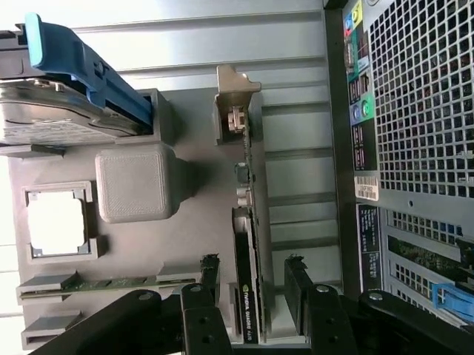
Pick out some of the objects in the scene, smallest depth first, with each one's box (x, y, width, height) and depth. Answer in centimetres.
hard drive: [0, 13, 153, 133], 10.7 cm
gray component tray: [10, 89, 234, 235], 24.9 cm

